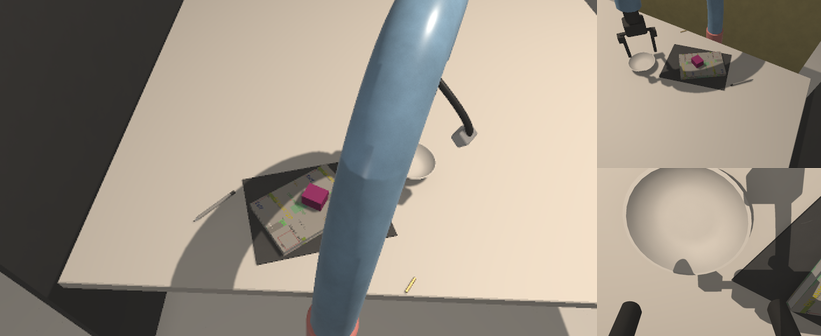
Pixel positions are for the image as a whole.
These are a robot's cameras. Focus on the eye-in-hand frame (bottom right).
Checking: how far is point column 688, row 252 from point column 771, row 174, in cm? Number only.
11

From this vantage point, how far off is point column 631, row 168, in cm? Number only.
16

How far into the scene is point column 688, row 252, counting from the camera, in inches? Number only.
8

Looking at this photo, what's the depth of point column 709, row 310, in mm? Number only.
278

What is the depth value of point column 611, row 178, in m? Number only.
0.16

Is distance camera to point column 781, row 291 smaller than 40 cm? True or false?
True

